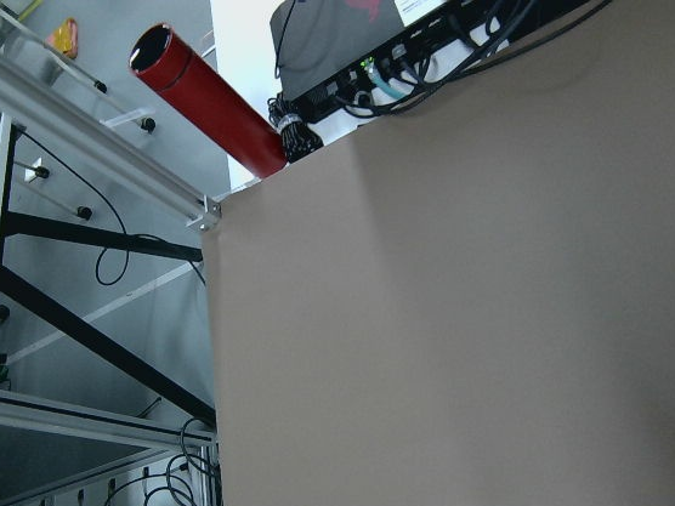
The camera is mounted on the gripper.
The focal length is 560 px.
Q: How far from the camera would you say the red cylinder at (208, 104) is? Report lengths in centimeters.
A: roughly 58.1 cm
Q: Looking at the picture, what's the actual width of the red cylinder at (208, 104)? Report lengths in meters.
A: roughly 0.056 m
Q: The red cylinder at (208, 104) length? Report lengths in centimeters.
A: roughly 19.6 cm
